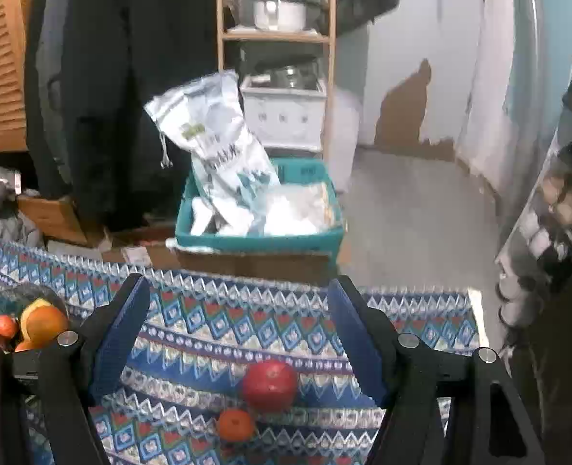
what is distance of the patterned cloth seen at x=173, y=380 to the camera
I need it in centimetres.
35.0 cm
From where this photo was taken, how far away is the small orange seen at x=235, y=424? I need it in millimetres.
291 mm
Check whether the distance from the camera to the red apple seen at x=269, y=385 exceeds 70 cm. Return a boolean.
false
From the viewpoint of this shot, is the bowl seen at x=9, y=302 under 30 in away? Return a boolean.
true
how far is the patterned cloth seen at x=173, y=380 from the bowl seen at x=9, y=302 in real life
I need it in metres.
0.346 m
